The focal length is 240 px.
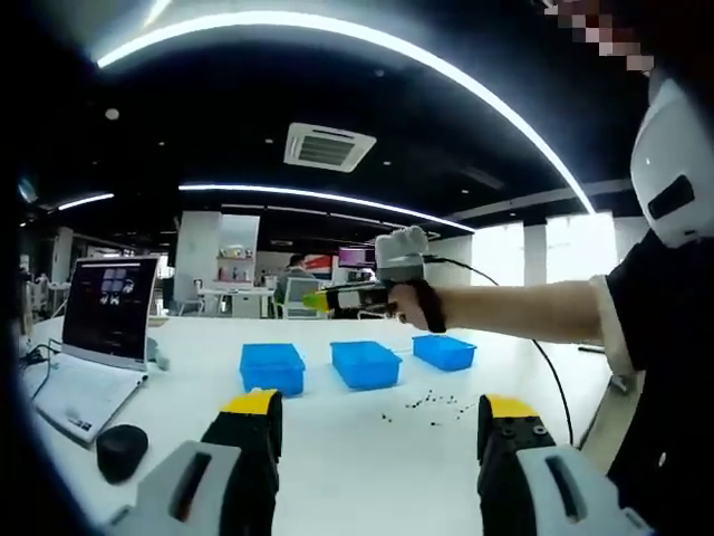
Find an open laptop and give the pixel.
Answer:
(106, 313)

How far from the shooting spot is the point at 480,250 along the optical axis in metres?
4.733

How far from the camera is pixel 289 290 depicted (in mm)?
2668

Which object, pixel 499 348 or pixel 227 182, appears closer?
pixel 499 348

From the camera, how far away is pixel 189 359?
435mm

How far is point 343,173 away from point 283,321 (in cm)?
272.1

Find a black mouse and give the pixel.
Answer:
[121, 447]

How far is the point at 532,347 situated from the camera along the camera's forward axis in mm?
723

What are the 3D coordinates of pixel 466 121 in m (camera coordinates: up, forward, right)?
(1.660, 1.772, 0.933)

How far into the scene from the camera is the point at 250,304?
9.621 feet

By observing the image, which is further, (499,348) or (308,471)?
(499,348)

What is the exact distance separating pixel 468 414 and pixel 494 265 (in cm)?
486.0

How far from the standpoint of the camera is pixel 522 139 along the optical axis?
1816 millimetres

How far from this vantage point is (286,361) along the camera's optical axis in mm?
496

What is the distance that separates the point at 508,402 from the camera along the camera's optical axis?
0.289 feet

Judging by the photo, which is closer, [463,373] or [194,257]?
[463,373]

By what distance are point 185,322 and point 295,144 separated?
7.173ft

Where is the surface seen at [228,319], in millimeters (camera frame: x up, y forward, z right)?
(-152, 961, -692)
